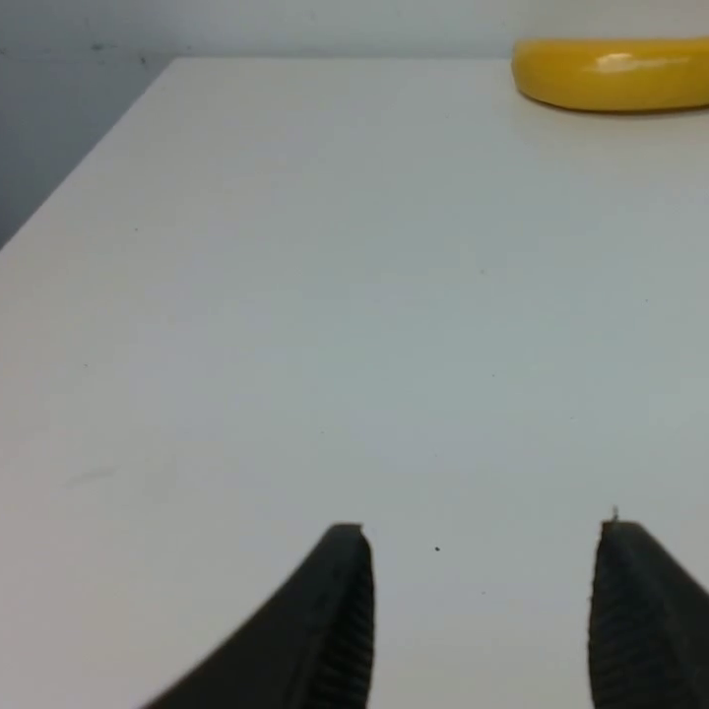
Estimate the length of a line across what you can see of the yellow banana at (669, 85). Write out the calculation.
True size: about 3.7 cm
Edge pixels: (668, 39), (671, 111)
Apparent size = sqrt((671 - 668)^2 + (111 - 39)^2) = 72 px
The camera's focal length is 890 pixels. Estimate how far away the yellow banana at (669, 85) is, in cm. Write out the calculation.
Distance = focal length * true size / apparent size = 890 * 3.7 / 72 = 45.7 cm
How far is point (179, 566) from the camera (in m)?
0.28
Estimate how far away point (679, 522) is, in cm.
27.9
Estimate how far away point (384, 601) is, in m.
0.26
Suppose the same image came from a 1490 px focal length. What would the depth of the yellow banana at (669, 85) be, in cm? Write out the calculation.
Distance = focal length * true size / apparent size = 1490 * 3.7 / 72 = 76.6 cm
